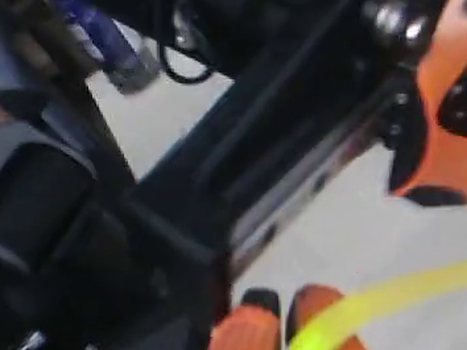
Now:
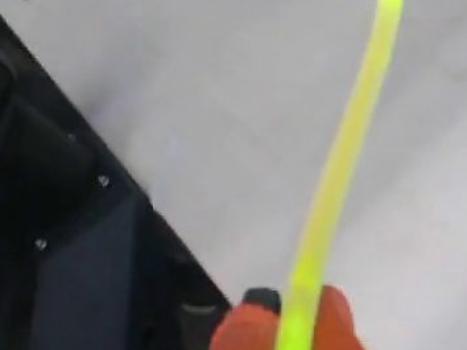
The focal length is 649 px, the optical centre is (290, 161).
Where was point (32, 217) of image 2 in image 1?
[85, 322]
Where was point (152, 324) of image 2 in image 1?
out of view
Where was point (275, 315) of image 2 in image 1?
on the gripper
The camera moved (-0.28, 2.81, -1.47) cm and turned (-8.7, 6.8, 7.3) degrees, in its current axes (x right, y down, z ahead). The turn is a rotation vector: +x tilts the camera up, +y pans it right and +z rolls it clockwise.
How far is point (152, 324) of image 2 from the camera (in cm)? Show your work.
Same point in image 1: out of view, so can't triangulate
Depth by eye ≈ 54.6 cm
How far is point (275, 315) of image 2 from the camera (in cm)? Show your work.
Same point in image 1: it moves with the camera, so can't triangulate
Depth by eye ≈ 10.1 cm
